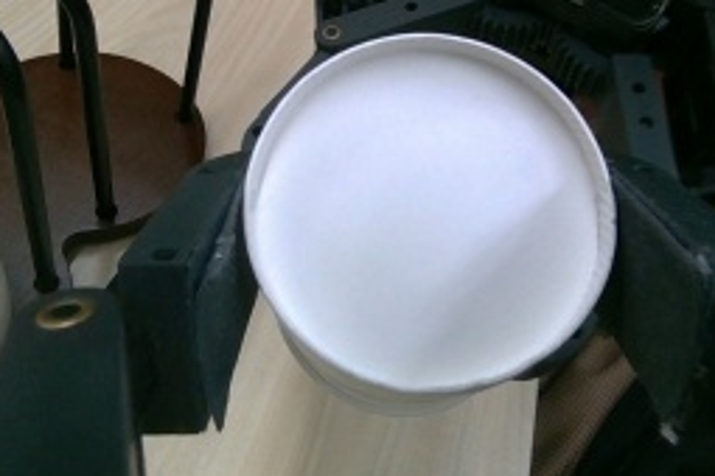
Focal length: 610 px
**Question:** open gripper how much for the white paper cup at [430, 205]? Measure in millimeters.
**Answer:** Roughly 49 mm.

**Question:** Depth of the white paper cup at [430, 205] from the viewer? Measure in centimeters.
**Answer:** Roughly 8.3 cm.

